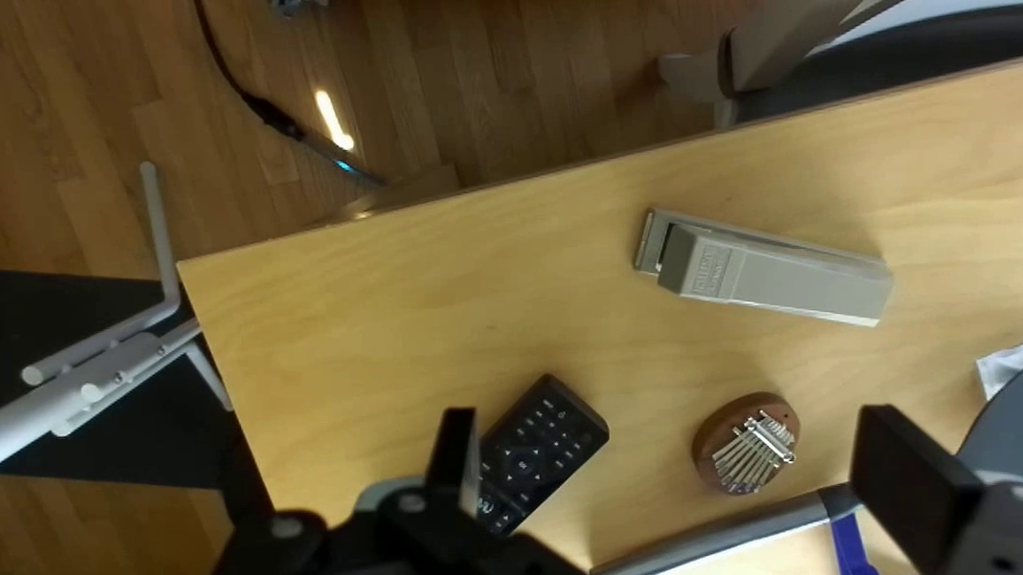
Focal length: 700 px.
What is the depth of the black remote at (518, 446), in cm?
44.0
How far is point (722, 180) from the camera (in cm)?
39.6
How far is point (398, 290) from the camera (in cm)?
42.0
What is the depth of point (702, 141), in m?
0.39
